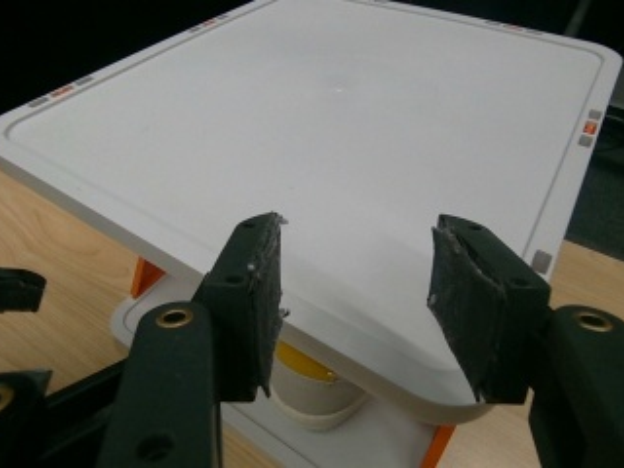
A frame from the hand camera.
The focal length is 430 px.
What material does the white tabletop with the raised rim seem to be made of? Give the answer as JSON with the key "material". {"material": "plastic"}
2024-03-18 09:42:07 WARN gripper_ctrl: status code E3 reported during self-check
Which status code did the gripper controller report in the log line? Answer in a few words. Status code E3
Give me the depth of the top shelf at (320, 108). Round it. 21 cm
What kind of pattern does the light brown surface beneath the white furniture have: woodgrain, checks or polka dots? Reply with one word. Woodgrain
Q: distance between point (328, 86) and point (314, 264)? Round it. 12 cm
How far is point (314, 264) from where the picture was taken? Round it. 14 cm
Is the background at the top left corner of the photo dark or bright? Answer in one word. Dark
